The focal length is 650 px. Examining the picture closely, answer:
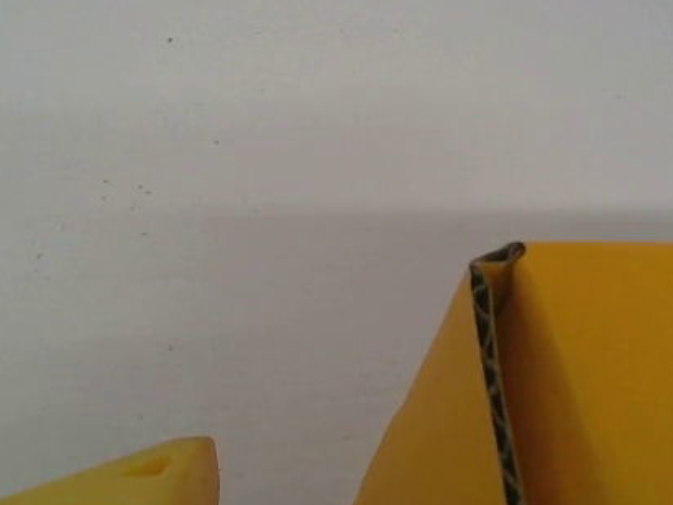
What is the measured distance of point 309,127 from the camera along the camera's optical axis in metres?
0.200

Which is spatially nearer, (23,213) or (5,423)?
(5,423)

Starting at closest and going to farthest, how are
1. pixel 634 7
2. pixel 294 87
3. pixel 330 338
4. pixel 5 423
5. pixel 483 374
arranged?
pixel 483 374
pixel 5 423
pixel 330 338
pixel 294 87
pixel 634 7

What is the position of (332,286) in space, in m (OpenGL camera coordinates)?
(-0.001, -0.009, -0.170)

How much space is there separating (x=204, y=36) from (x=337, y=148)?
0.214 feet

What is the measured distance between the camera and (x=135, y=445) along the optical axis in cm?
14.0

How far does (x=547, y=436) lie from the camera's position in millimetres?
76

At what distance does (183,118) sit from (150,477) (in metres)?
0.138

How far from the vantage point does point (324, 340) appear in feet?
0.526

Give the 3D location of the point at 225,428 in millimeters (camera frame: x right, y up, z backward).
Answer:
(-25, -40, -145)

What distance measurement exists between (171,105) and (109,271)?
2.42 inches

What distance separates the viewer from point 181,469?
7.8cm

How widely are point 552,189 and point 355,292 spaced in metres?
0.074

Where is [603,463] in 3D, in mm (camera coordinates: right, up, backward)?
(27, -22, -68)

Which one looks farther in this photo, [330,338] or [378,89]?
[378,89]

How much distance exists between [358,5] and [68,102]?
0.364 feet

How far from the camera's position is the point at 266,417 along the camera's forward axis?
0.485 feet

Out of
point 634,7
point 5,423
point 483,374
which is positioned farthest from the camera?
point 634,7

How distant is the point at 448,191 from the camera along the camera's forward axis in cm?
19.3

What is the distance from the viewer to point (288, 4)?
232 mm

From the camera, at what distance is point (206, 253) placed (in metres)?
0.170

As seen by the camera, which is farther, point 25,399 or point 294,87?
point 294,87

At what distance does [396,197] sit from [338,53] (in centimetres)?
6.4
